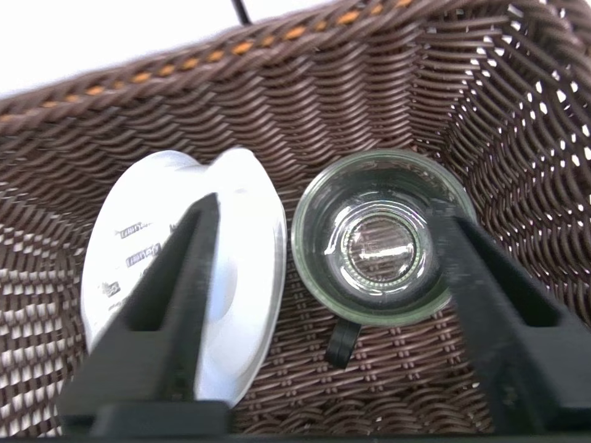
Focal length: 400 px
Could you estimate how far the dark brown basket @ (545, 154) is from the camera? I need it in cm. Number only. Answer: 15.5
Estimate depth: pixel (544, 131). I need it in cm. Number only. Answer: 15.3
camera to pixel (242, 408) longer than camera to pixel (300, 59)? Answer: Yes
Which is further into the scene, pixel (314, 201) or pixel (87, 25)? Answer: pixel (314, 201)
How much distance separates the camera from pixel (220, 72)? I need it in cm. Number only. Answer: 15.6
